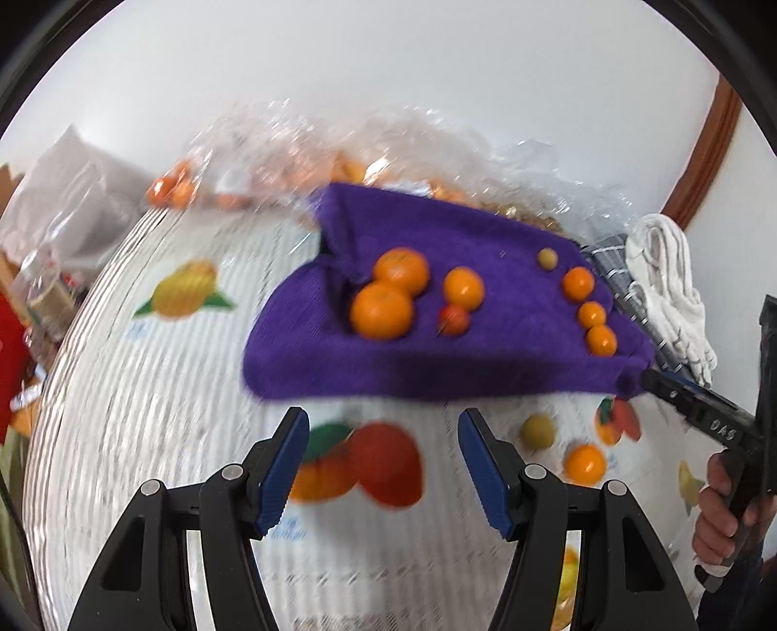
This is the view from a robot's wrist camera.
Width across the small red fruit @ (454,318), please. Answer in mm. 24 millimeters
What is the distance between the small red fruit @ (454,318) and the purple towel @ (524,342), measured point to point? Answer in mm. 77 millimeters
